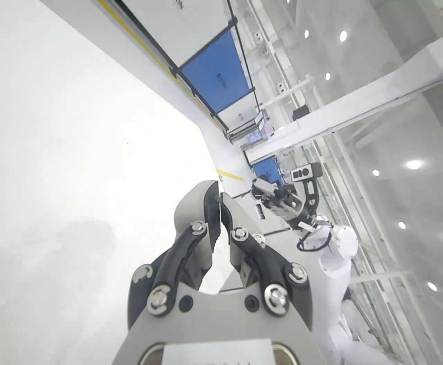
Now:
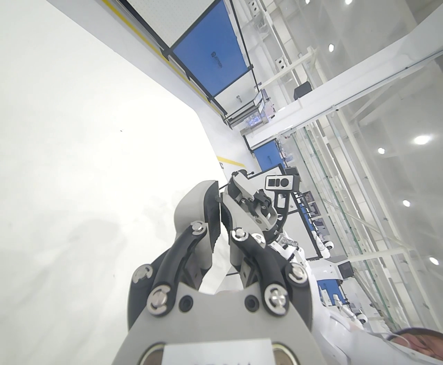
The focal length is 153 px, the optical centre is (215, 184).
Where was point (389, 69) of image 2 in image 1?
[381, 99]
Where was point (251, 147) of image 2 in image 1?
[250, 162]
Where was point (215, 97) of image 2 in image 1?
[218, 114]
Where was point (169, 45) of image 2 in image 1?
[178, 65]
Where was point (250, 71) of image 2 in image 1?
[252, 92]
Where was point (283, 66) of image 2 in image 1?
[283, 90]
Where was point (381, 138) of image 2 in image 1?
[375, 161]
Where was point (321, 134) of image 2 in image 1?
[318, 154]
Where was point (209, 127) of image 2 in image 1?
[211, 141]
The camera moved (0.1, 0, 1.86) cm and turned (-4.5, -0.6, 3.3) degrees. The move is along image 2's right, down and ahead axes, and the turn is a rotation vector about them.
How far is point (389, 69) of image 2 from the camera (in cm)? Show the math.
Same point in image 1: (381, 99)
Lens distortion: small
Corrected for the turn = (381, 99) rotated by (4.5, 0.6, -3.3) degrees = (387, 71)
Shift in x = 387 - 389 = -2 px, too small to triangulate
Depth ~ 204.2 cm
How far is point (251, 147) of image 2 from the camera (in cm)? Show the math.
Same point in image 1: (250, 162)
Lens distortion: small
Corrected for the turn = (250, 162) rotated by (4.5, 0.6, -3.3) degrees = (251, 147)
Shift in x = 251 - 251 = 0 px, too small to triangulate
Depth ~ 326.9 cm
